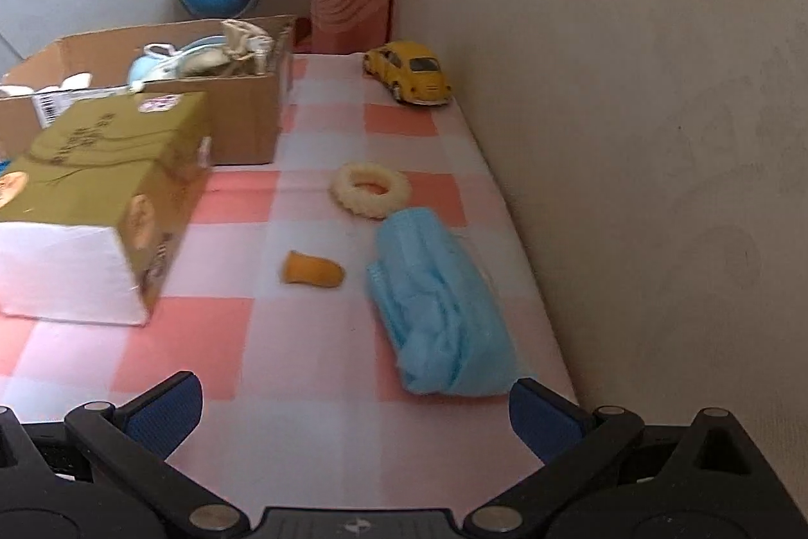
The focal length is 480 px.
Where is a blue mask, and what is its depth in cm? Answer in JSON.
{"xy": [441, 303], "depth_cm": 17.3}
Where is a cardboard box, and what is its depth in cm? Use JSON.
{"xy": [245, 117], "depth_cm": 27.8}
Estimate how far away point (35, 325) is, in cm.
19.6
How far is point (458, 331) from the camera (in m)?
0.166
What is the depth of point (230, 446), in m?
0.161
